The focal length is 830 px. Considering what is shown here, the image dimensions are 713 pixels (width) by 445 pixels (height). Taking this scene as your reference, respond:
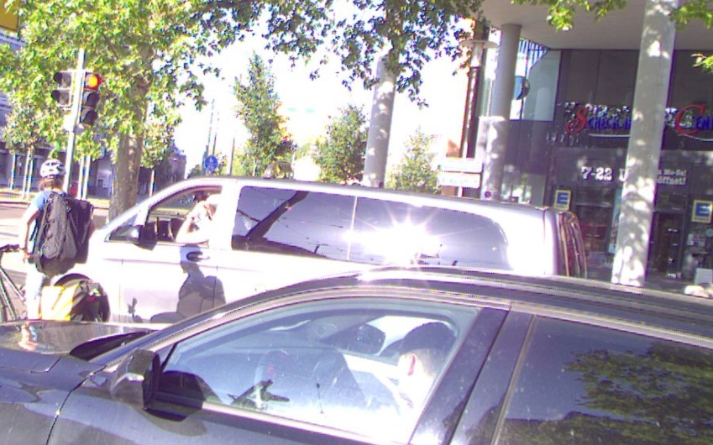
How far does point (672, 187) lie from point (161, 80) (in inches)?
949

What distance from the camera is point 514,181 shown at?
136 ft

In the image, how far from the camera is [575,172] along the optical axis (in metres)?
37.3

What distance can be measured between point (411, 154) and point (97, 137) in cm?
4035

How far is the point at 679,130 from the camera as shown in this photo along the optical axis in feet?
117

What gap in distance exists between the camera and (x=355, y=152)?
4461 cm

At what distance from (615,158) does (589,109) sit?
2856mm

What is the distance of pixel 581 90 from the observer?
4262cm

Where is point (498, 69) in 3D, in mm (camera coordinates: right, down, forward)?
(5755, -6284, 37078)

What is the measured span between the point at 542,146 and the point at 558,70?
12.6 ft

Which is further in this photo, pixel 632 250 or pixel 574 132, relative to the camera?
pixel 574 132

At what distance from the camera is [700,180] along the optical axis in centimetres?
3402

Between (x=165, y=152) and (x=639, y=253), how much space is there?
101 feet

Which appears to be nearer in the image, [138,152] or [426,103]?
[138,152]

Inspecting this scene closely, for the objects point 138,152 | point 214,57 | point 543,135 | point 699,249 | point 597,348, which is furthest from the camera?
point 543,135

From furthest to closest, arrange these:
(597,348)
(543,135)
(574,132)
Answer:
(543,135) > (574,132) > (597,348)

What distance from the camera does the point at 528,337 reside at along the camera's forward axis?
2.24m

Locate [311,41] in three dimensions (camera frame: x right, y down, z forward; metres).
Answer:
(-1.01, -3.77, 18.09)

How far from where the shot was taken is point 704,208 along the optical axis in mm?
33938

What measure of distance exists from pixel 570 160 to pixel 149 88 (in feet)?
83.3

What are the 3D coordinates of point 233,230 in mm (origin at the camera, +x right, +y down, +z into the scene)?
(-1110, 66, 7372)

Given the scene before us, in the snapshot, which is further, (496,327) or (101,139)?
(101,139)

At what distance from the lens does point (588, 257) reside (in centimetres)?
775
